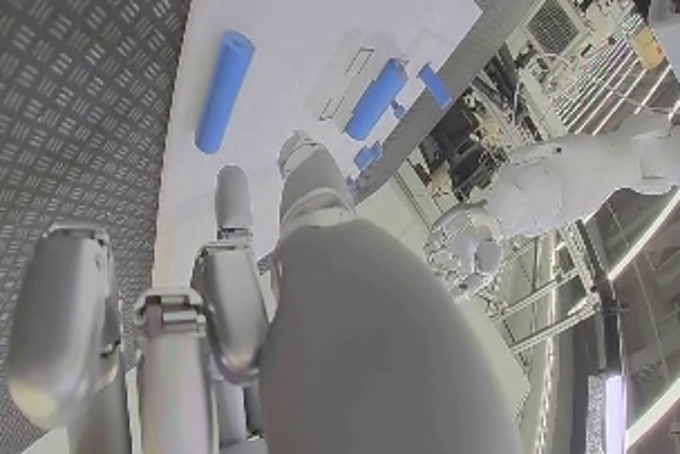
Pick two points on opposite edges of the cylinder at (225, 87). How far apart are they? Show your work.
Physical span ≈ 5.7 cm
Edges: (207, 154), (240, 35)
Span in the image = √((240 − 207)² + (154 − 35)²) = 123 px
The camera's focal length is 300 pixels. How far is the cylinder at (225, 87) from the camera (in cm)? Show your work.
Depth = focal length × physical span ÷ span in the image = 300 × 5.7 ÷ 123 = 13.9 cm
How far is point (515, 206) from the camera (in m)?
0.345
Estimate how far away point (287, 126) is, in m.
0.226
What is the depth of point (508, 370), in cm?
112.8
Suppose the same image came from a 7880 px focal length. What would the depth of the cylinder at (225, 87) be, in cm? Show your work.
Depth = focal length × physical span ÷ span in the image = 7880 × 5.7 ÷ 123 = 365.2 cm
